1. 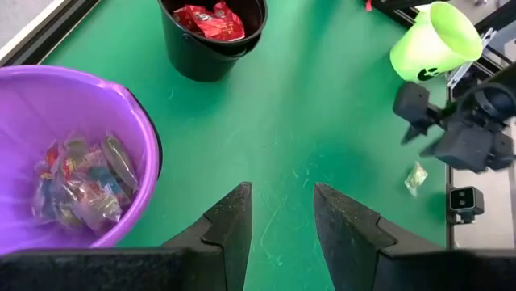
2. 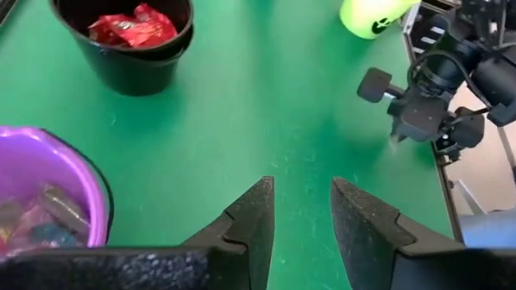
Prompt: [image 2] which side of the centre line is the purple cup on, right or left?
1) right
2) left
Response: 2

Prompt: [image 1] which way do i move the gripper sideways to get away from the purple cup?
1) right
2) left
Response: 1

